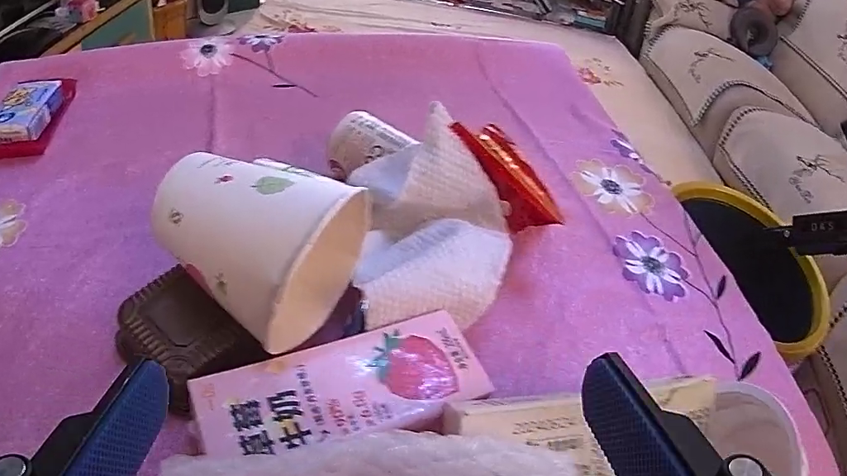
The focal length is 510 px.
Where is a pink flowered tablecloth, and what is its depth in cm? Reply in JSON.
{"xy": [11, 415], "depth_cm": 19.7}
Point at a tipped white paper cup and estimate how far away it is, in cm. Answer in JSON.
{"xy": [257, 246], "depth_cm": 19.9}
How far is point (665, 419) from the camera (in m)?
0.078
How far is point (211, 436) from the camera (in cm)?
17.4
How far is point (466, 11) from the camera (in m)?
2.295
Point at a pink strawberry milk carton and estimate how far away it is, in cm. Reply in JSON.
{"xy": [339, 397], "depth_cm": 19.3}
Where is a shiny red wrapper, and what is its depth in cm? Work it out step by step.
Position in the image: (502, 173)
Edges: (481, 127), (539, 226)
Size in pixels = √((539 - 481)² + (226 - 127)²) = 115 px
Actual size ≈ 6.7 cm
Distance from the camera = focal length · actual size / size in pixels = 510 · 6.7 / 115 = 29.7 cm
